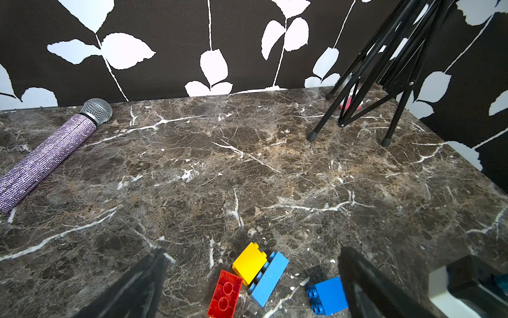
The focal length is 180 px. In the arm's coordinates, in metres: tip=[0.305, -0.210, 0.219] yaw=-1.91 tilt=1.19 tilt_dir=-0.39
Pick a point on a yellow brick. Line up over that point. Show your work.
Yellow brick: pixel (247, 265)
Going straight down, the gripper lands at: (232, 294)
Gap right in the image ≈ 0.018 m
Gap up in the image ≈ 0.029 m
Image right, in the arm's axes = (cos(yaw), sin(yaw)) = (cos(-1.91), sin(-1.91)) = (-0.333, -0.943)
Image up, in the arm's axes = (-sin(yaw), cos(yaw)) = (0.943, -0.333)
Move = gap right × image right + gap up × image up = 0.018 × (-0.333, -0.943) + 0.029 × (0.943, -0.333) = (0.021, -0.027) m
New position = tip + move = (0.305, -0.210) + (0.021, -0.027) = (0.326, -0.237) m
Distance to move = √(0.021² + (-0.027)²) = 0.034 m
Lined up to begin with (within 0.02 m)? 0.034 ≥ 0.02, so no
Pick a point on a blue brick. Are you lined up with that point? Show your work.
Blue brick: pixel (262, 287)
Going straight down, the gripper lands at: (232, 294)
Gap right in the image ≈ 0.037 m
Gap up in the image ≈ 0.006 m
Image right, in the arm's axes = (cos(yaw), sin(yaw)) = (cos(-1.91), sin(-1.91)) = (-0.333, -0.943)
Image up, in the arm's axes = (-sin(yaw), cos(yaw)) = (0.943, -0.333)
Move = gap right × image right + gap up × image up = 0.037 × (-0.333, -0.943) + 0.006 × (0.943, -0.333) = (-0.007, -0.037) m
New position = tip + move = (0.305, -0.210) + (-0.007, -0.037) = (0.298, -0.247) m
Distance to move = √((-0.007)² + (-0.037)²) = 0.038 m
Lined up (within 0.02 m)? 0.038 ≥ 0.02, so no
